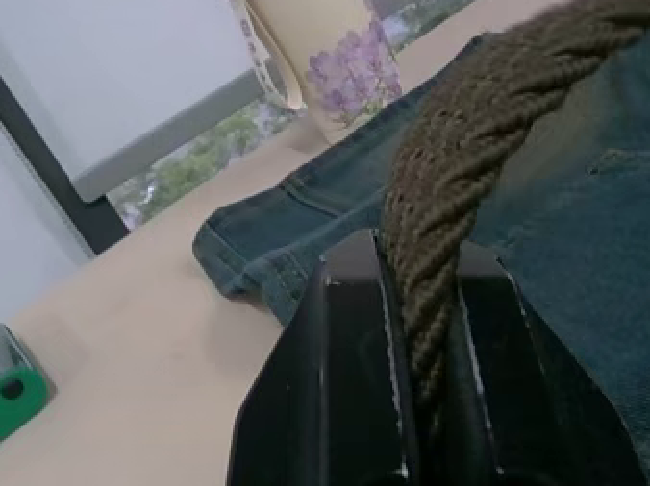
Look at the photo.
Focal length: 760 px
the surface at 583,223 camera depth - 28.7 cm
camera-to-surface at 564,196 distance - 30.7 cm
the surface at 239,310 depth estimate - 37.8 cm
